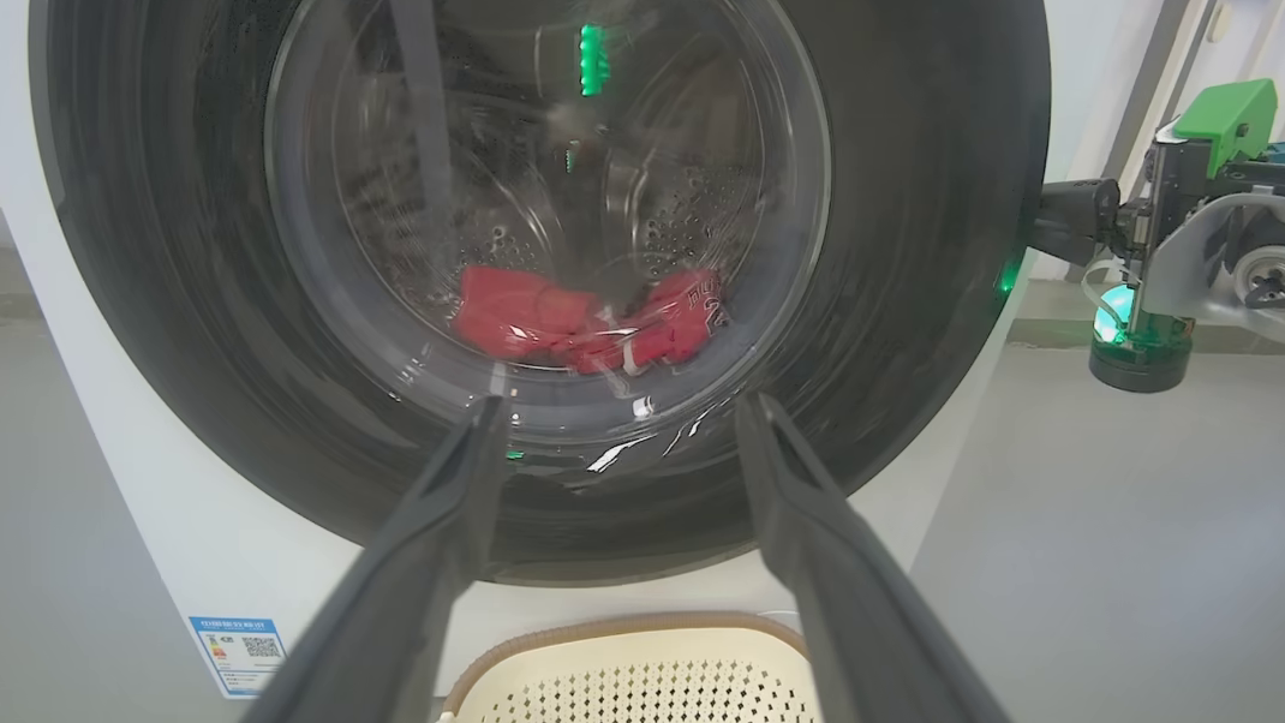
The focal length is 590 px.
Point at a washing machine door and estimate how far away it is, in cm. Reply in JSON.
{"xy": [909, 256], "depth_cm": 30.8}
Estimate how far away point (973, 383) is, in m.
0.40
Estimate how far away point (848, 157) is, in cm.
29.5
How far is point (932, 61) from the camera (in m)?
0.26
